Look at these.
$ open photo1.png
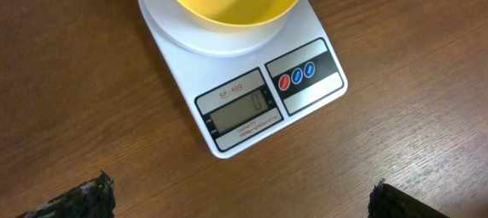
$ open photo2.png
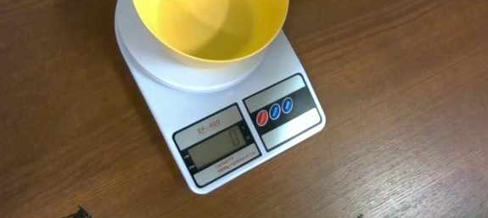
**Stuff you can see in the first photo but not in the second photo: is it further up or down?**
down

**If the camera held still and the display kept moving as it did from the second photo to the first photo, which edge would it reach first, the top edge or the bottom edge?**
the top edge

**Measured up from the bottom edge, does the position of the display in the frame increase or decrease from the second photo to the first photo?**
increase

